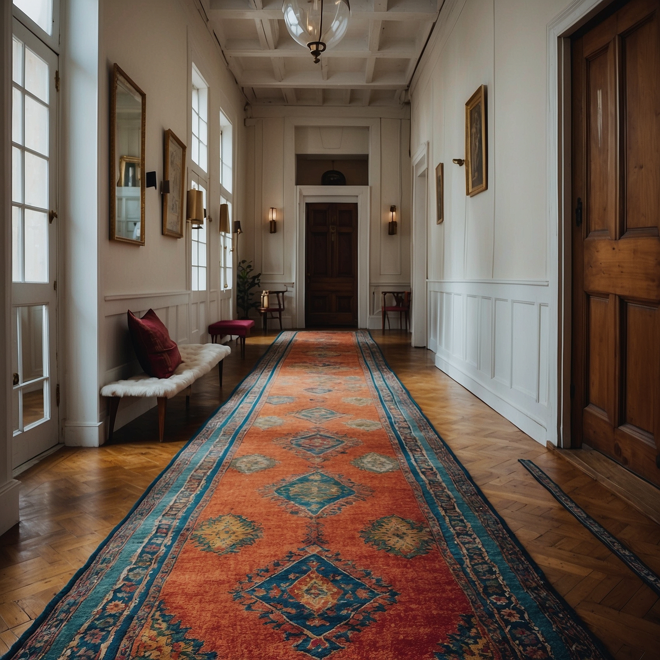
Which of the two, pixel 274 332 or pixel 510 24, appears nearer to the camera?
pixel 510 24

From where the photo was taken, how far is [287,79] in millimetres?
9992

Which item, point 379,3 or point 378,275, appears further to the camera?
point 378,275

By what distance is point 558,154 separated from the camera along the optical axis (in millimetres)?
3393

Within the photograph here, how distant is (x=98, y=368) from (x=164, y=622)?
7.58 ft

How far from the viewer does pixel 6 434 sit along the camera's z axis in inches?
93.5

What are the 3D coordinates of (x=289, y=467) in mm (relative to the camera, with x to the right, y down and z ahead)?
(-223, 753, 3080)

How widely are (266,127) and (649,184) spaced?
994 centimetres

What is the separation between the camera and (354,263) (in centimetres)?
1273

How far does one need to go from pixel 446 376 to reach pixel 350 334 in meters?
4.39

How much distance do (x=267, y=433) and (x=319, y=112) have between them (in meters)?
9.36

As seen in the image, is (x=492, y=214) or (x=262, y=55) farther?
(x=262, y=55)

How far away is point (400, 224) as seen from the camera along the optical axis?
11727 millimetres

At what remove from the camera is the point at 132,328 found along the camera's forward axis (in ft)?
13.1

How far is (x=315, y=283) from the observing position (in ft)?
42.1

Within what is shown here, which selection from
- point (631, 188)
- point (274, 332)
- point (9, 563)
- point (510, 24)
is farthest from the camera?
point (274, 332)

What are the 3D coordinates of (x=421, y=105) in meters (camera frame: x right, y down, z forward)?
(1.45, -3.56, 8.92)

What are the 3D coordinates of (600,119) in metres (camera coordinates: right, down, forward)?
(1.50, -1.16, 3.12)

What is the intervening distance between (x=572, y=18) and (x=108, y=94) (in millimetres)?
2928

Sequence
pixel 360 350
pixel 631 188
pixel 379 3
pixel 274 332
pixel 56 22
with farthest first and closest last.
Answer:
pixel 274 332 > pixel 360 350 > pixel 379 3 > pixel 56 22 > pixel 631 188

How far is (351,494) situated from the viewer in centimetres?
268

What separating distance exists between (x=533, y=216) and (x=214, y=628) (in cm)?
328

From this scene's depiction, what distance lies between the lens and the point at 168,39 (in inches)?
218
